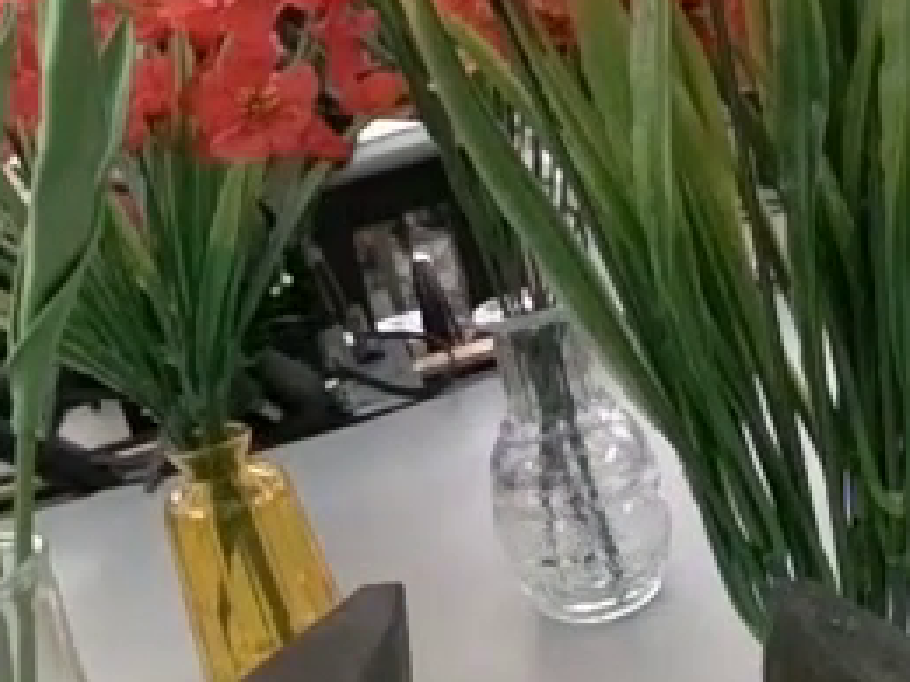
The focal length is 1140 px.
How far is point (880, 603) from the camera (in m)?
0.209
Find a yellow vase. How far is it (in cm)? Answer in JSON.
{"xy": [260, 592], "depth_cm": 47.6}
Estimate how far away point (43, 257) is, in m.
0.261
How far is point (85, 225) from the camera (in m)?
0.260
